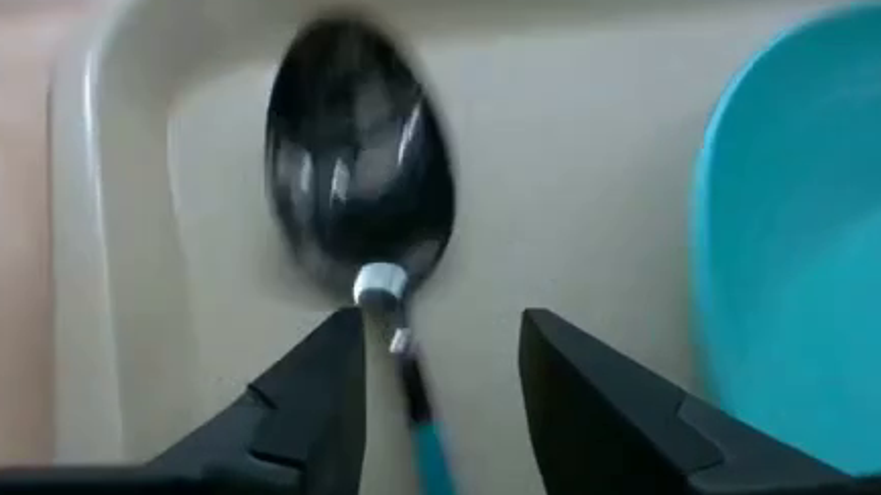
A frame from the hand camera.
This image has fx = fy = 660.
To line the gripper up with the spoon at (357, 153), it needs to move 2.0 cm left.
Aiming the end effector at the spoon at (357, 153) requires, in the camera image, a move up.
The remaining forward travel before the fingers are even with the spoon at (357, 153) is 5.1 cm.
